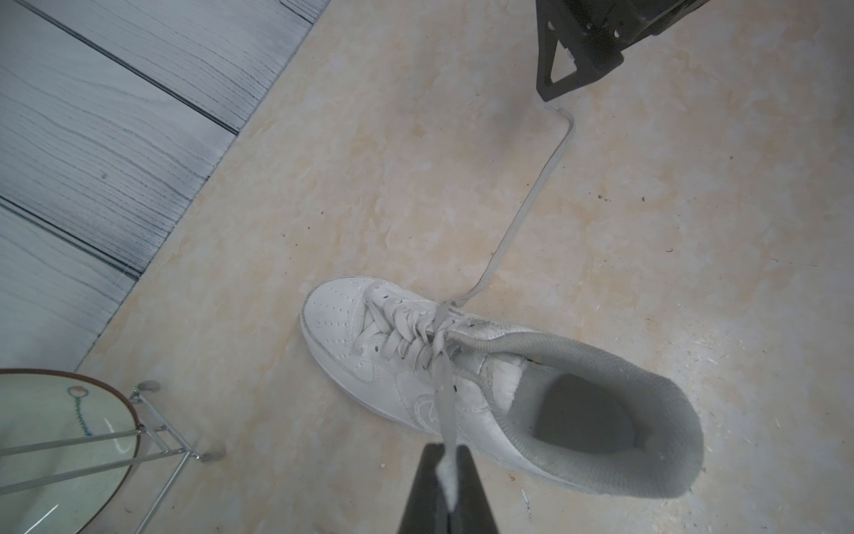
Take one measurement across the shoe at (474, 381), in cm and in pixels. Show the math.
Physical size ≈ 25.9 cm
Edges: (301, 324), (703, 457)
Size in pixels = sqrt((703 - 301)^2 + (457 - 324)^2) = 423 px
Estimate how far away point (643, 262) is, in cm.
25.6
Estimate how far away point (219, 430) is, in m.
0.284
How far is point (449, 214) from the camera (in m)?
0.309
